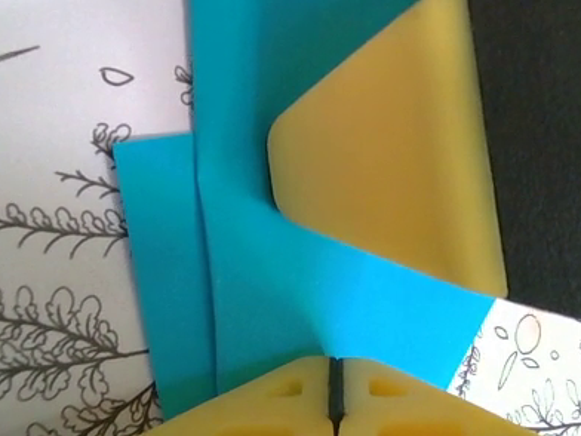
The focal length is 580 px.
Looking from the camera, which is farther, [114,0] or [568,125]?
[114,0]

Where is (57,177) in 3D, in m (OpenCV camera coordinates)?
(-0.030, -0.005, 0.077)

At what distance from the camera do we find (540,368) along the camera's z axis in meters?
0.13

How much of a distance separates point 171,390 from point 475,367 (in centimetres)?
6.5

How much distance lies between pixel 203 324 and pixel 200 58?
0.129 feet

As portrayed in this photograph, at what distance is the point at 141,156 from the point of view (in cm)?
8.2

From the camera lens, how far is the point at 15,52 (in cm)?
7.3

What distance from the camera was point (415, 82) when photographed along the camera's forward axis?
0.208 ft

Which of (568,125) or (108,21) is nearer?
(568,125)

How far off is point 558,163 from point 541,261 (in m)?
0.01

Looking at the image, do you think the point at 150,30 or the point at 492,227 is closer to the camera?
the point at 492,227

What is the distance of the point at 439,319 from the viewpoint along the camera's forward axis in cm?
11.1

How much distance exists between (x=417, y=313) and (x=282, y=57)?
5.3cm

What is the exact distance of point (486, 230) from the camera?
0.06 m

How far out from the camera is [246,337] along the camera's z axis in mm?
90

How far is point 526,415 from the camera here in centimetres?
12.9

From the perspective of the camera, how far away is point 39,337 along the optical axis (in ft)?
0.25

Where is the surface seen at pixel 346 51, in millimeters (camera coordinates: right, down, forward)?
(10, -29, 99)

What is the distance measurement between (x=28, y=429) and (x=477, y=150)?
0.07 m

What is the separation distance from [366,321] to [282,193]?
0.03 meters

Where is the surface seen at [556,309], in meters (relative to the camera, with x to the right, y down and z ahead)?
(0.028, 0.009, 0.059)
